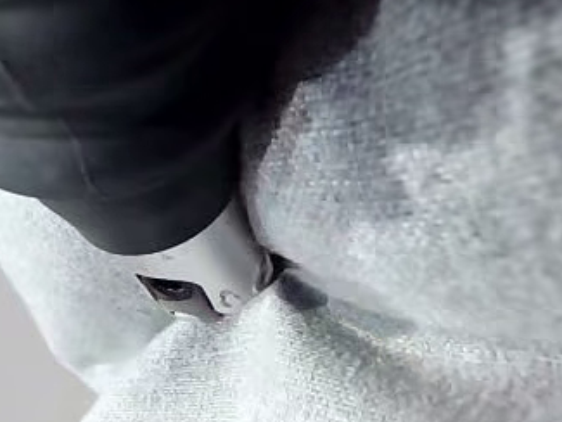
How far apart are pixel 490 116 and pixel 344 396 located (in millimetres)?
47

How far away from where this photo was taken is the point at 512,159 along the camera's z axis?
62 mm

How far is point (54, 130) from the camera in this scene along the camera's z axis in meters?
0.060

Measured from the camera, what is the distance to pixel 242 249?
0.089 meters

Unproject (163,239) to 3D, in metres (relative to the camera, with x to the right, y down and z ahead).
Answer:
(-0.017, 0.004, 0.077)

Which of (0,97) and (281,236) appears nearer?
(0,97)

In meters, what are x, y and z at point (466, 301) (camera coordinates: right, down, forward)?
(0.026, 0.013, 0.075)

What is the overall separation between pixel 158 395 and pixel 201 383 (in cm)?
1.3

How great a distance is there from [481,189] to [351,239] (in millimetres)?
19

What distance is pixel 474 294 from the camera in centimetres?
7.3

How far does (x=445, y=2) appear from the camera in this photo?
62 mm

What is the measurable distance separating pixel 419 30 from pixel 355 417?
0.056 meters

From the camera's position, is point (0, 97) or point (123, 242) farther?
point (123, 242)

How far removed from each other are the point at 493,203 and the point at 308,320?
0.042 m

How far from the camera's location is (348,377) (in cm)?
8.4

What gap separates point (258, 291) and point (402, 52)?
5.7 cm

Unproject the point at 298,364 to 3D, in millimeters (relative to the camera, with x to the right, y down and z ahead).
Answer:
(3, 26, 90)

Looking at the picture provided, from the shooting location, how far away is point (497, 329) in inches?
3.02

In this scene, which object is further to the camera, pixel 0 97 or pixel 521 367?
pixel 521 367

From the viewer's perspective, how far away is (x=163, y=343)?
121mm

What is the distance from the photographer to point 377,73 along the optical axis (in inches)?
2.64
